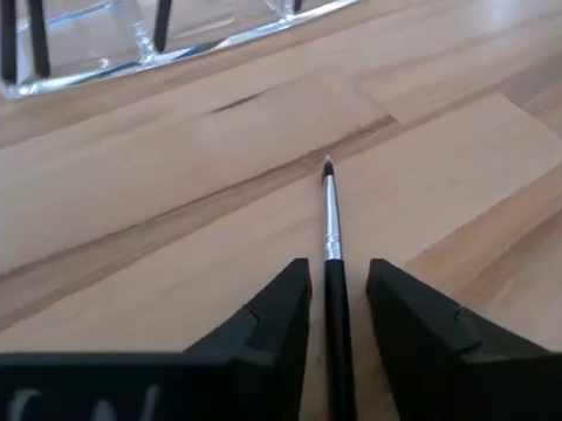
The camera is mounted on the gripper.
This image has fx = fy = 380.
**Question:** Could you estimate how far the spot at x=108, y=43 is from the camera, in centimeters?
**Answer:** roughly 16.5 centimeters

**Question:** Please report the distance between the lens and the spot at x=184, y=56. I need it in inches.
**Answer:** roughly 6.5 inches

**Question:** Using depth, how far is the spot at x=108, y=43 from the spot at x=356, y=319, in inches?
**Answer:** roughly 5.9 inches

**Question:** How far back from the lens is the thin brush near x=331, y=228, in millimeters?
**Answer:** roughly 116 millimeters

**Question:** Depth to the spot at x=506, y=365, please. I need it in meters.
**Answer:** roughly 0.044 meters

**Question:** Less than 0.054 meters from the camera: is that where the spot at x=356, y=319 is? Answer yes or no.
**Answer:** no

